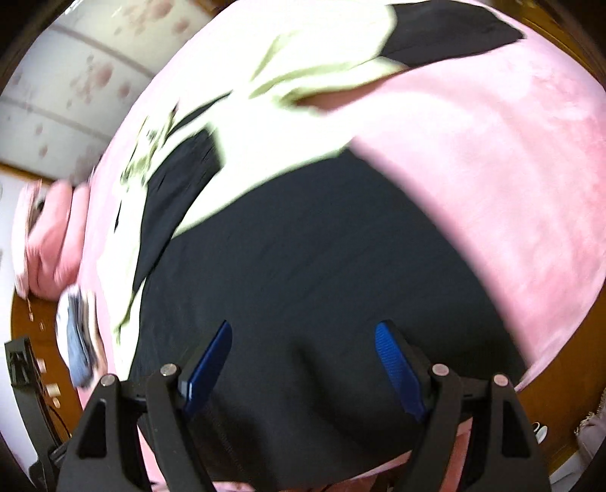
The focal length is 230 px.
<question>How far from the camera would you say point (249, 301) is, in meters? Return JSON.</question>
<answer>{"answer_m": 0.197}</answer>
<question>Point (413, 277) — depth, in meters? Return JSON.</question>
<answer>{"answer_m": 0.140}</answer>
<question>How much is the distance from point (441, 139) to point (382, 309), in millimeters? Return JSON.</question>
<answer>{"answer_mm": 130}</answer>
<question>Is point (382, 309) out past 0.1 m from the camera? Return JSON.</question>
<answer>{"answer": true}</answer>
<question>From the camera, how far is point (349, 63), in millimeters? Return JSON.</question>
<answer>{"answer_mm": 170}</answer>
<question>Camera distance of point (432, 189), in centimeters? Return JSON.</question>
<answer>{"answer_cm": 13.9}</answer>
